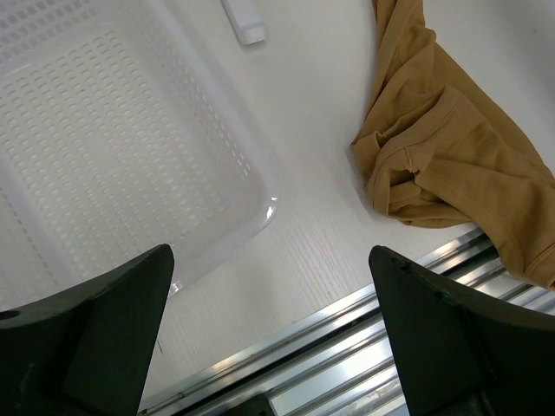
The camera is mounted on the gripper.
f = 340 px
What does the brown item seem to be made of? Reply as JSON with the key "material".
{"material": "fabric"}
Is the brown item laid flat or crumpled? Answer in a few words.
Crumpled and bunched up
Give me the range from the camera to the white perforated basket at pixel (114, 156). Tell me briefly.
36.9 cm, roughly.
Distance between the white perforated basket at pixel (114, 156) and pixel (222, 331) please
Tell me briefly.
Straight line: 22.3 cm.
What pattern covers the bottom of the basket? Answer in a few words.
Rows of small holes
